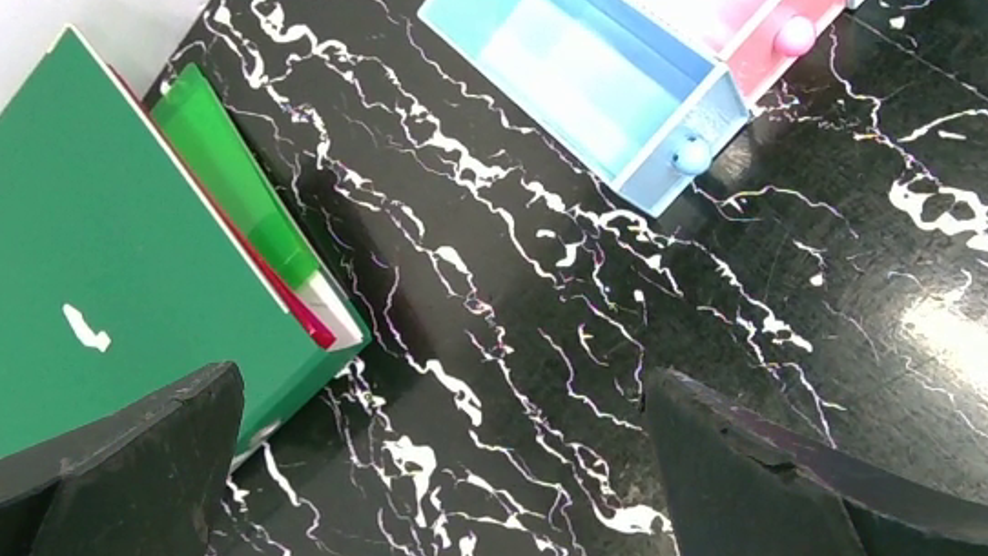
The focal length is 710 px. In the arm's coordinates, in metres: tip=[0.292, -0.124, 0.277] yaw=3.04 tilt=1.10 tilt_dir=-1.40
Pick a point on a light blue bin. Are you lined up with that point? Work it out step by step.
Light blue bin: at (637, 101)
Where the gripper would land if lowered straight down: (677, 398)
Error right in the image ≈ -0.014 m
Error up in the image ≈ 0.169 m
Image right, in the arm's axes = (cos(yaw), sin(yaw)) = (cos(3.04), sin(3.04)) = (-0.995, 0.101)
Image up, in the arm's axes = (-sin(yaw), cos(yaw)) = (-0.101, -0.995)
Move = error right × image right + error up × image up = -0.014 × (-0.995, 0.101) + 0.169 × (-0.101, -0.995) = (-0.003, -0.170) m
Goal = tip + move = (0.292, -0.124) + (-0.003, -0.170) = (0.289, -0.294) m
Length of the move = √((-0.003)² + (-0.170)²) = 0.170 m
Lined up (within 0.02 m)? 0.170 ≥ 0.02, so no
